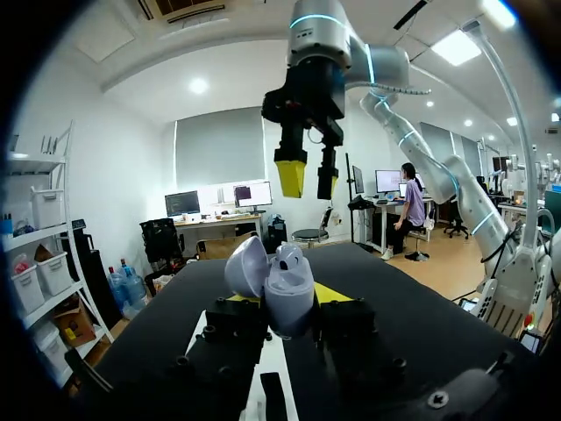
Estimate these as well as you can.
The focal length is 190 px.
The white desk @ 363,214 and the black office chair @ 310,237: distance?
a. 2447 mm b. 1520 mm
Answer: b.
